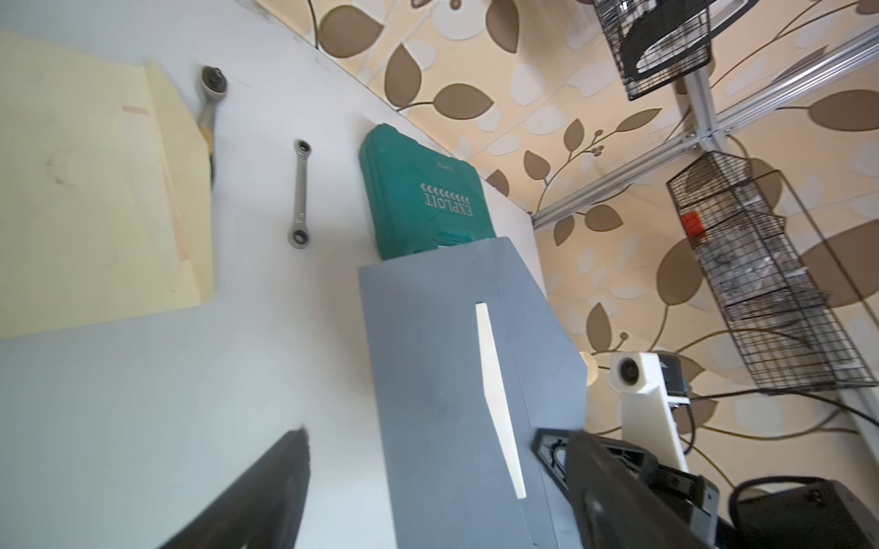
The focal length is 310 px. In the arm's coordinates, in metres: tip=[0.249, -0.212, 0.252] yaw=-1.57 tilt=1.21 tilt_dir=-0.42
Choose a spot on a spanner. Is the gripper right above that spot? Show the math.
Spanner: pixel (297, 237)
Spot straight below the gripper: (209, 463)
Offset right in the image ≈ 0.014 m
Offset up in the image ≈ 0.206 m
Image right, in the arm's axes = (cos(yaw), sin(yaw)) = (cos(-1.57), sin(-1.57)) = (0.001, -1.000)
Image up, in the arm's axes = (-sin(yaw), cos(yaw)) = (1.000, 0.001)
Move = offset right × image right + offset up × image up = 0.014 × (0.001, -1.000) + 0.206 × (1.000, 0.001) = (0.206, -0.014) m
Target = tip + move = (0.249, -0.212) + (0.206, -0.014) = (0.455, -0.226) m
Length of the move = √(0.206² + (-0.014)²) = 0.206 m
Lined up (within 0.02 m)? 0.206 ≥ 0.02, so no
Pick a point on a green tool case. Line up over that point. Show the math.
Green tool case: pixel (428, 208)
Spot straight below the gripper: (209, 463)
Offset right in the image ≈ 0.156 m
Offset up in the image ≈ 0.302 m
Image right, in the arm's axes = (cos(yaw), sin(yaw)) = (cos(-1.57), sin(-1.57)) = (0.001, -1.000)
Image up, in the arm's axes = (-sin(yaw), cos(yaw)) = (1.000, 0.001)
Move = offset right × image right + offset up × image up = 0.156 × (0.001, -1.000) + 0.302 × (1.000, 0.001) = (0.302, -0.156) m
Target = tip + move = (0.249, -0.212) + (0.302, -0.156) = (0.551, -0.368) m
Length of the move = √(0.302² + (-0.156)²) = 0.340 m
Lined up before the move (within 0.02 m)? 0.340 ≥ 0.02, so no
